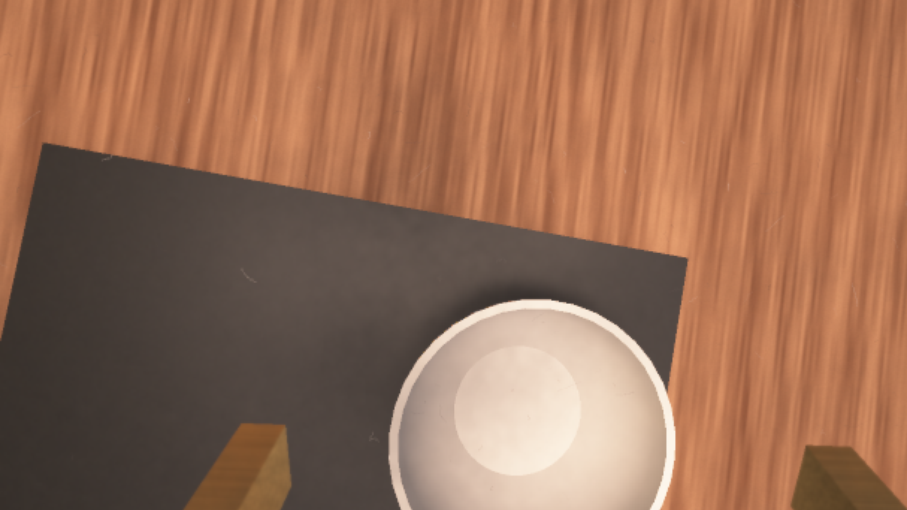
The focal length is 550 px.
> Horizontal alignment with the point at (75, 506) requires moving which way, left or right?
Left.
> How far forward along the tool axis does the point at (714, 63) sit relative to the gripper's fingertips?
Approximately 18.2 cm.
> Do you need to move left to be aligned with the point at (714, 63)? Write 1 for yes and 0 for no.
0
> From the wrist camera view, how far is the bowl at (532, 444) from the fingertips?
Approximately 14.6 cm.
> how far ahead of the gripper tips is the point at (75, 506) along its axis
Approximately 9.3 cm.
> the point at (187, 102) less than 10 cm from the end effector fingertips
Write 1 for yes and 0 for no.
0
